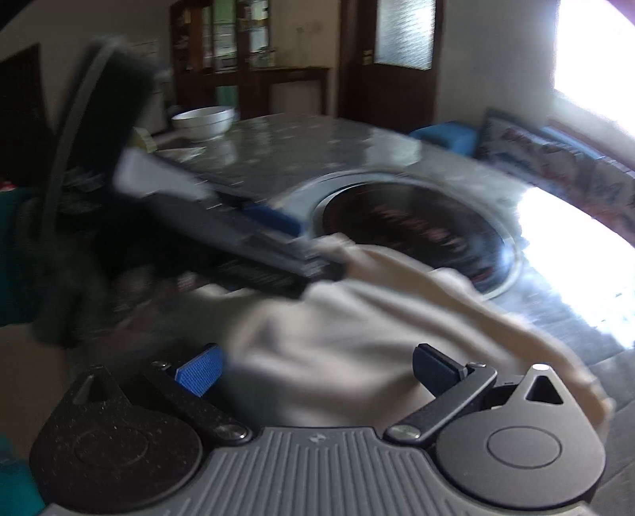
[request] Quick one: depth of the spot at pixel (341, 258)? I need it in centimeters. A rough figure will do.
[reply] 23 centimeters
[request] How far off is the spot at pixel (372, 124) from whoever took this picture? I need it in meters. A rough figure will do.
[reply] 2.22 meters
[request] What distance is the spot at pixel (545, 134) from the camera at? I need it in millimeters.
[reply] 1174 millimeters
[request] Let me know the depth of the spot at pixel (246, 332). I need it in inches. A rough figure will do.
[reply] 7 inches
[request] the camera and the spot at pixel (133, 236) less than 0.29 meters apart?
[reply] yes
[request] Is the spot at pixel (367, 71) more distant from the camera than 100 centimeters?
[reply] yes
